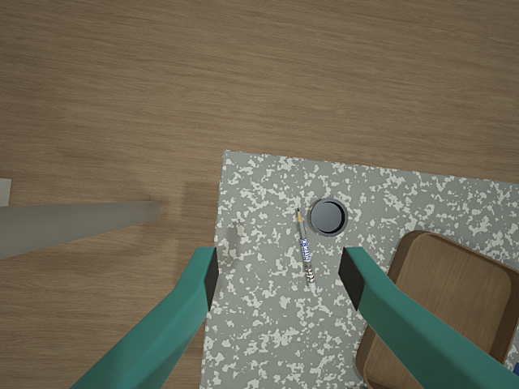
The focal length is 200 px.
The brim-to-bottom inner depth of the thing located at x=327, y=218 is 7 mm.
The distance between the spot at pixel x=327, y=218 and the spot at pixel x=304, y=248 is 51 mm.
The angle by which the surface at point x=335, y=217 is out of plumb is 90°.
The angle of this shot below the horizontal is 85°.
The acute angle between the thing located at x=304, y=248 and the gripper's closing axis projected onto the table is 80°.
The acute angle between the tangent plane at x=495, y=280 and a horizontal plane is 0°.
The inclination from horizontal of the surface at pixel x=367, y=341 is 89°.
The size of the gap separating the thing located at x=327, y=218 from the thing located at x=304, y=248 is 9 mm.
